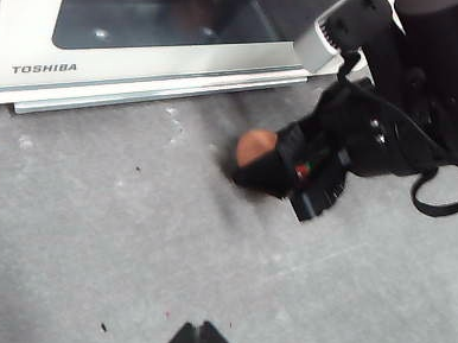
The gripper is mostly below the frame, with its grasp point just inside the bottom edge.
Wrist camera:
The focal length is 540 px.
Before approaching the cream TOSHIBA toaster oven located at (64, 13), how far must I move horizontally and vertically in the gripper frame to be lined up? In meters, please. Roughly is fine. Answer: 0.07 meters left and 0.07 meters up
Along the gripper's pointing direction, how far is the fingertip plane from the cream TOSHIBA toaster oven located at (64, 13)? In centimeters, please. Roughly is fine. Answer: 21 centimeters
